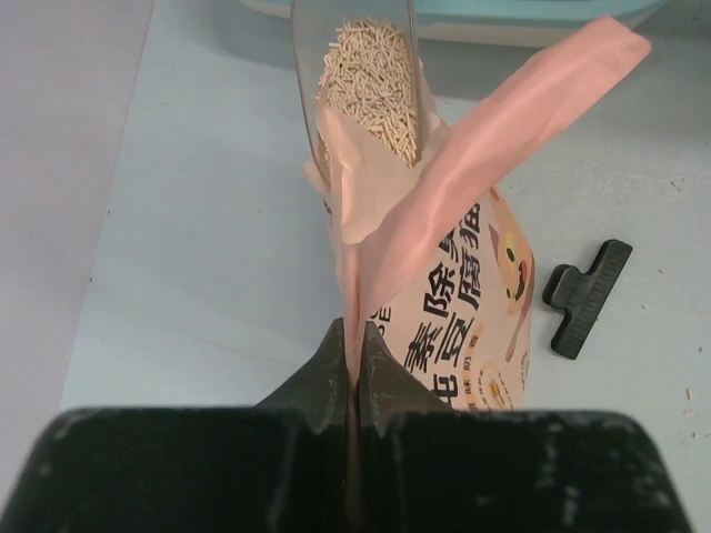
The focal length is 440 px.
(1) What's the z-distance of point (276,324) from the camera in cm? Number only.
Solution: 45.9
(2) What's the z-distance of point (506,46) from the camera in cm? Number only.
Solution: 38.1
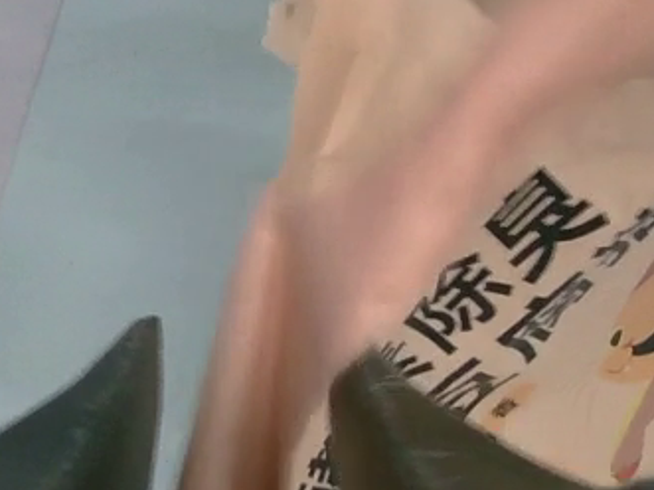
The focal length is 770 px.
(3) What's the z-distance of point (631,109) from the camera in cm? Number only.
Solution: 16.9
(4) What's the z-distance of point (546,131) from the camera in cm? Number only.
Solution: 16.1
